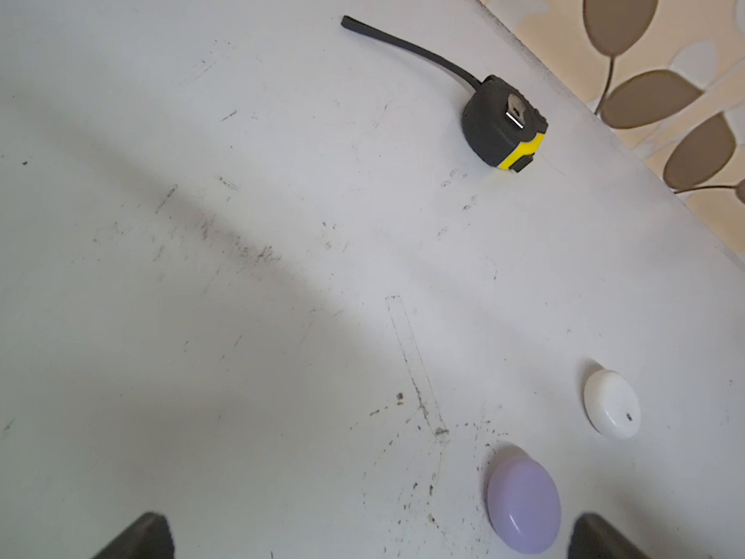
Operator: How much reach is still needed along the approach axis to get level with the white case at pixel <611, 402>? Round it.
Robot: Around 18 cm
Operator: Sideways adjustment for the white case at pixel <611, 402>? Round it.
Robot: Right 18 cm
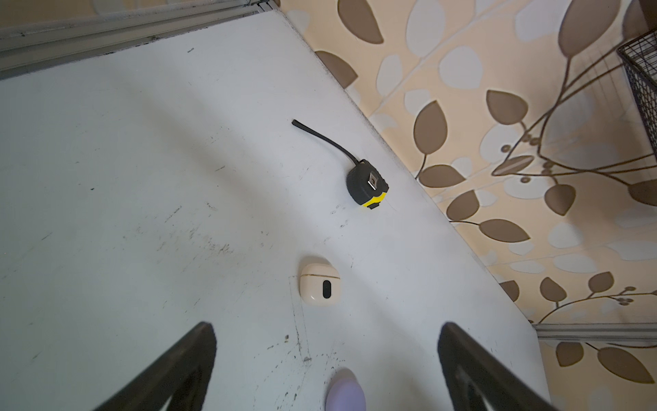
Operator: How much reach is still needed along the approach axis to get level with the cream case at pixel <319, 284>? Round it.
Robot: Around 14 cm
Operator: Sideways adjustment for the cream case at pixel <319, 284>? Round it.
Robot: Left 1 cm
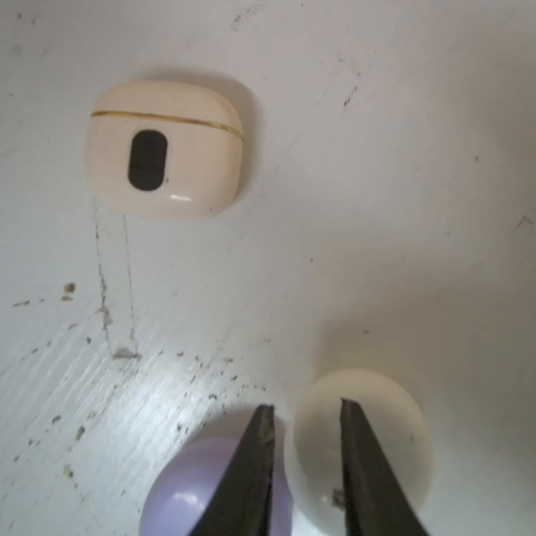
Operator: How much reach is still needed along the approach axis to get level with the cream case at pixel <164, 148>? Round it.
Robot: Around 5 cm
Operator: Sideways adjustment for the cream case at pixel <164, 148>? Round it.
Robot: Left 5 cm
